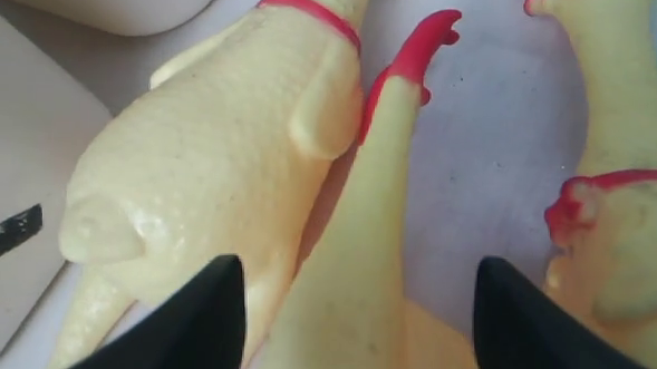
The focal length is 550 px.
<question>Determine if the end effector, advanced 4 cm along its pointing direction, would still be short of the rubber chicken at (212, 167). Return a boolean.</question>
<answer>true</answer>
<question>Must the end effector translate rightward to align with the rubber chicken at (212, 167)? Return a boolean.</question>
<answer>false</answer>
